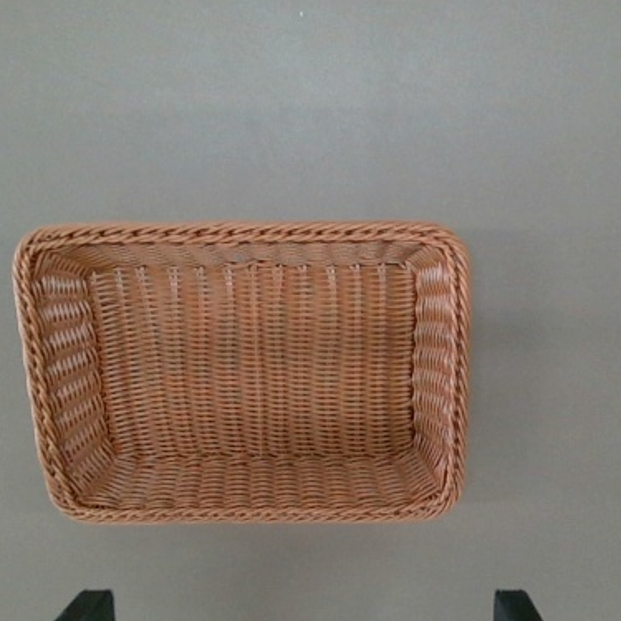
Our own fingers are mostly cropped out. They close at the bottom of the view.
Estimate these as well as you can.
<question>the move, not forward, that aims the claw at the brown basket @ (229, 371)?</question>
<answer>Left 0.092 m / up 0.019 m.</answer>
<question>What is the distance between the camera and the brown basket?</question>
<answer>0.560 m.</answer>
